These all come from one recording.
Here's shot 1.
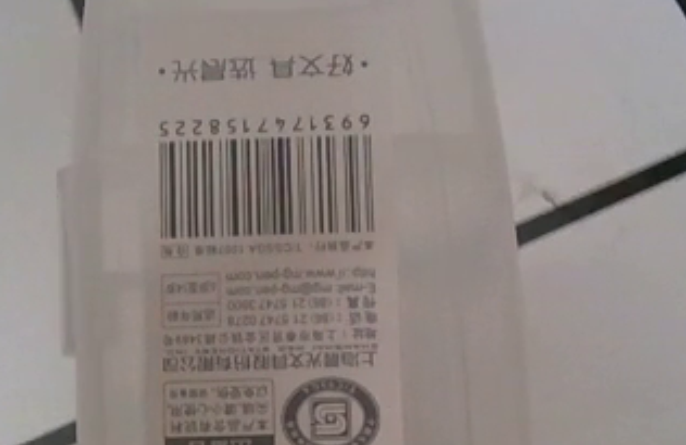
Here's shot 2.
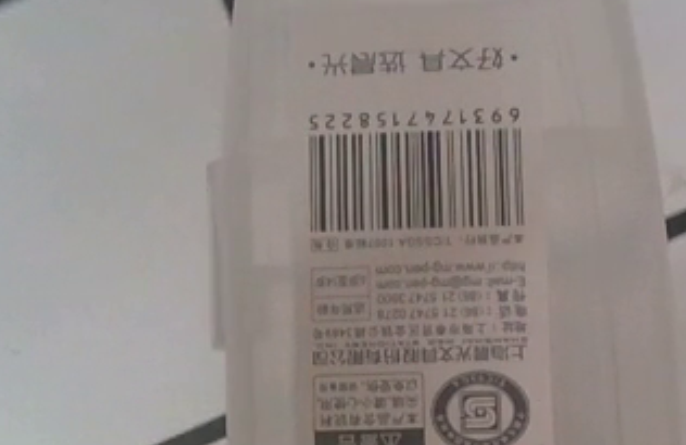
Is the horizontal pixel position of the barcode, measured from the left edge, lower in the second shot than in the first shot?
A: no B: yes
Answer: A
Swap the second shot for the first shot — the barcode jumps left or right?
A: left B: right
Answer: A
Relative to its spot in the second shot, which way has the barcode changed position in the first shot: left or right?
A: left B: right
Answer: A
